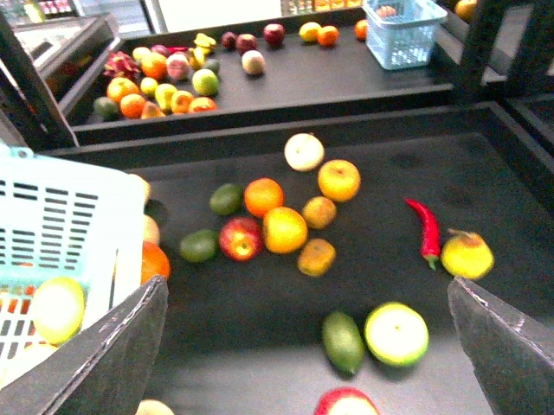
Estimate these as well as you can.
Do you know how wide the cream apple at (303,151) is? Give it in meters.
0.092 m
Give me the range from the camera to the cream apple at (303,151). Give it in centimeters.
78.3 cm
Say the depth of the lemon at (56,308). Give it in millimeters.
419 mm
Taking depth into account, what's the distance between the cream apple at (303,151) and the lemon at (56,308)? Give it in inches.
21.8 in
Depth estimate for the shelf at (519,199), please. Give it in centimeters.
68.8 cm
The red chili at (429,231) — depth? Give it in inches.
24.5 in
